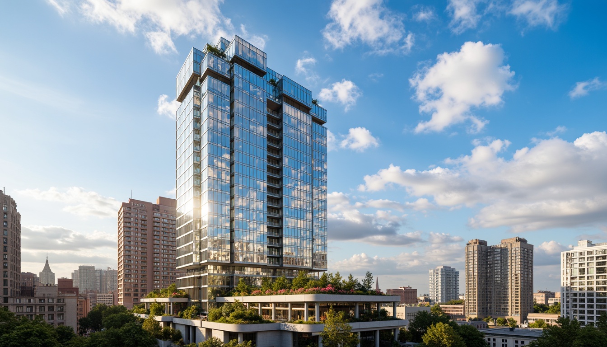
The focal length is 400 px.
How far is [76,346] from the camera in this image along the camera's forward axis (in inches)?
2785

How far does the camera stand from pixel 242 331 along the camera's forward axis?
2810 inches

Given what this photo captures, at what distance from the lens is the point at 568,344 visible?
216 ft

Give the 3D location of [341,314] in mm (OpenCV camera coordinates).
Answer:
(6572, 24305, 69500)

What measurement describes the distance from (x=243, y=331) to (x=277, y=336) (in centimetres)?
812

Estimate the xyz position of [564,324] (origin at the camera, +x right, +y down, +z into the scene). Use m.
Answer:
(45.32, 26.25, 70.12)

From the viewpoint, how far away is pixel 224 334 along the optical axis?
7512cm

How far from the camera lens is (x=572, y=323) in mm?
70188

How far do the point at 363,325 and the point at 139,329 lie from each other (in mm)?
42077

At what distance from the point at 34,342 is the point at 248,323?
3329cm

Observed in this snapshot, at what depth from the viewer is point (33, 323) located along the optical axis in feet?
226

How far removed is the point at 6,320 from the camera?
249ft

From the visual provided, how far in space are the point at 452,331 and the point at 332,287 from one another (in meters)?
24.0

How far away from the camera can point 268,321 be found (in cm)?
7725

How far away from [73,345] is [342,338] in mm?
46986

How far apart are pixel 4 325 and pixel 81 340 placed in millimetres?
12540

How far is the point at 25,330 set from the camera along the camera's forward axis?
63188 mm

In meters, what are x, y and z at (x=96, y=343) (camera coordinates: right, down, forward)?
(-36.08, 29.62, 70.31)
